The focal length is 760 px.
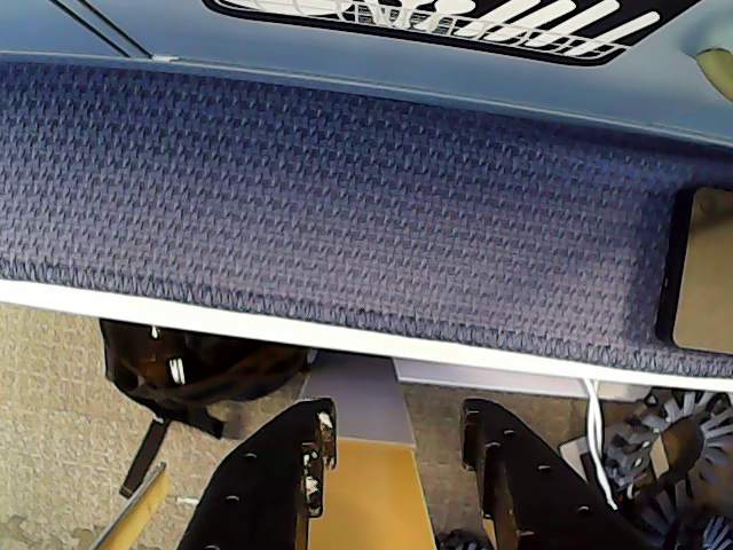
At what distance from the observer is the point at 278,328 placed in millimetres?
281

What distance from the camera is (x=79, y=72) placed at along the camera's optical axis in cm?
25.8

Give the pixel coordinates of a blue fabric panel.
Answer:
(345, 206)

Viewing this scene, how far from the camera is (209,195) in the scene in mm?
266

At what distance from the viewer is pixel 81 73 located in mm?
258

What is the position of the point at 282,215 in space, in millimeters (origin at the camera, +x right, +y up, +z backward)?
(-39, 20, -268)

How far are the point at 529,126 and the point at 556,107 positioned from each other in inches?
0.47

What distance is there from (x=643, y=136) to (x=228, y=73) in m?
0.151

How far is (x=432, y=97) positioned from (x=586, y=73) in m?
0.061

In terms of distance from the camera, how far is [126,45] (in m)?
0.243

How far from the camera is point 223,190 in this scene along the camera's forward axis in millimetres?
266

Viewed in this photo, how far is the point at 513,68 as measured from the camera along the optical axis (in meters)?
0.226

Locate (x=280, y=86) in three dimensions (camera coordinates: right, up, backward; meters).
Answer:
(-0.040, 0.065, -0.262)

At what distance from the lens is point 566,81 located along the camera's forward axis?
0.767ft
